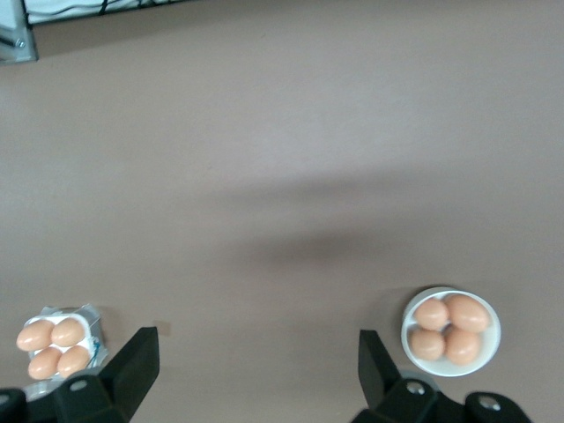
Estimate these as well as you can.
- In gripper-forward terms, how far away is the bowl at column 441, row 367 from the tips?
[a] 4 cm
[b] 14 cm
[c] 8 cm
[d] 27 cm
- [d]
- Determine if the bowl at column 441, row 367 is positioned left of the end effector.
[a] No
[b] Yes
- [a]
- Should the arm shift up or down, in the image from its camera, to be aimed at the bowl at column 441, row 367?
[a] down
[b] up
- [a]
